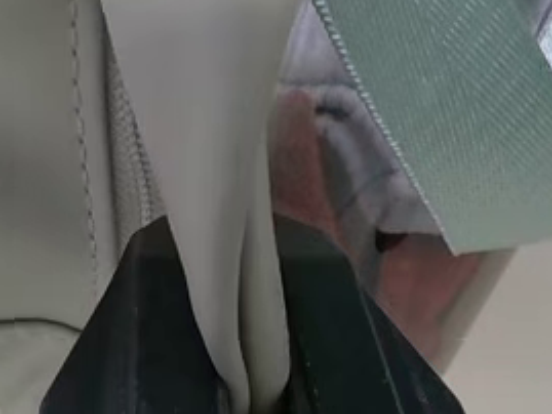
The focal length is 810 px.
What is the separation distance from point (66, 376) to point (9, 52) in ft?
0.159

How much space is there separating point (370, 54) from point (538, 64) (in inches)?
0.90

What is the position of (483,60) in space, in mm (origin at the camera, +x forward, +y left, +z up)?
(92, -22, 16)

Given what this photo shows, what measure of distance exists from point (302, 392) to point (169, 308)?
13 mm

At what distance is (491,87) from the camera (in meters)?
0.093

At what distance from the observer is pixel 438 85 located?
0.293 feet

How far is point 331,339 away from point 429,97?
0.108 feet

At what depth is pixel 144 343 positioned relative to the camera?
0.064 m

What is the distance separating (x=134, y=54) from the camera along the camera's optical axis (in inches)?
2.64

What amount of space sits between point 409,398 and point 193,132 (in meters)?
0.027

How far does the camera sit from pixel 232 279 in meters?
0.066

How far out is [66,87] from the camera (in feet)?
0.320

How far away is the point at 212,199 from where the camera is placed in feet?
0.214

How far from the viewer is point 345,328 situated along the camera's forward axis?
0.070 metres

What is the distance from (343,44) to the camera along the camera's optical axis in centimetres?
8.2

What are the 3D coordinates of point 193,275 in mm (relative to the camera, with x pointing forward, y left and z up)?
(66, 7, -6)

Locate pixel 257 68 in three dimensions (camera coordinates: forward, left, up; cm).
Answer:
(6.5, 0.1, 1.1)
